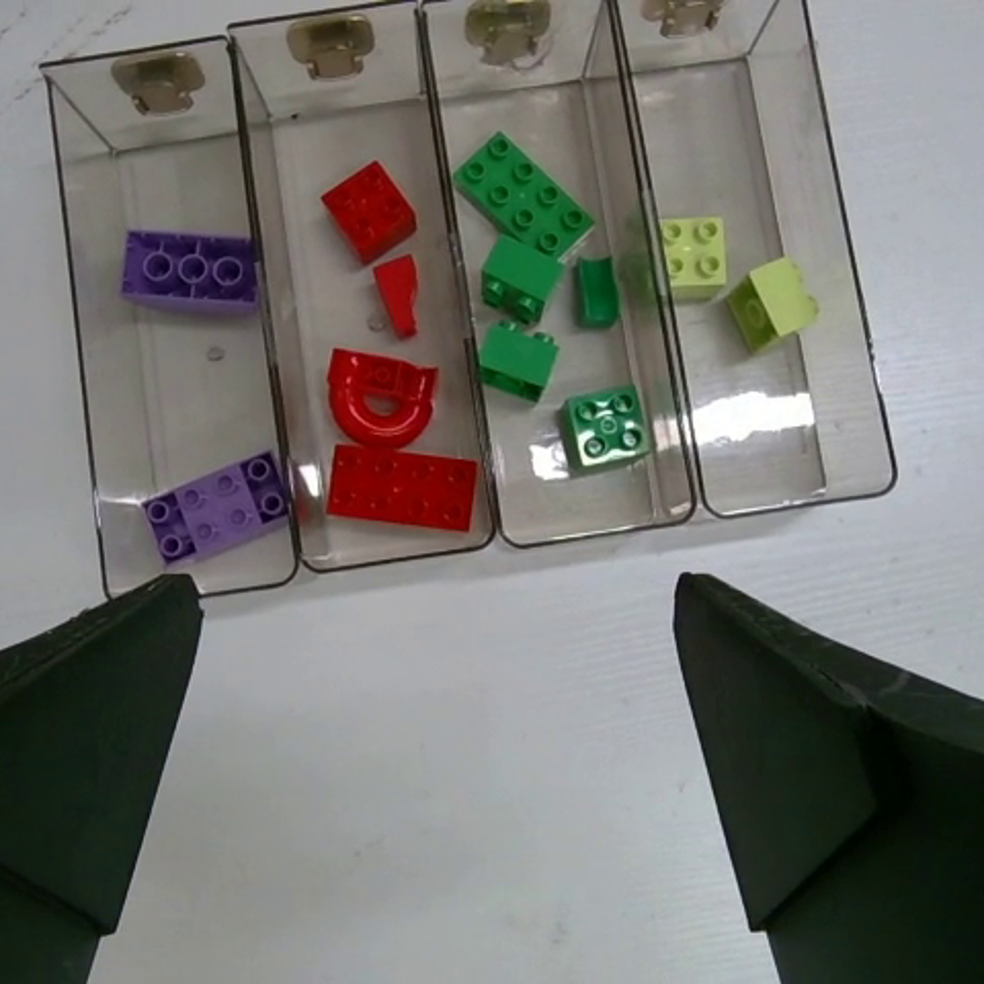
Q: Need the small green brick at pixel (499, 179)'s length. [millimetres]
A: ~65 millimetres
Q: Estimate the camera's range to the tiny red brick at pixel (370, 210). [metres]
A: ~0.362 metres
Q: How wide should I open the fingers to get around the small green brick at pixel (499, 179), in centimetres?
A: ~3.3 centimetres
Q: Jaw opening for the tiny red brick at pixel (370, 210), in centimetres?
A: ~3.1 centimetres
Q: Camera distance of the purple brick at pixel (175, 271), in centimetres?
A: ~36.1 centimetres
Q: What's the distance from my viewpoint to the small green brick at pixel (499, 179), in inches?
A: ~14.7 inches
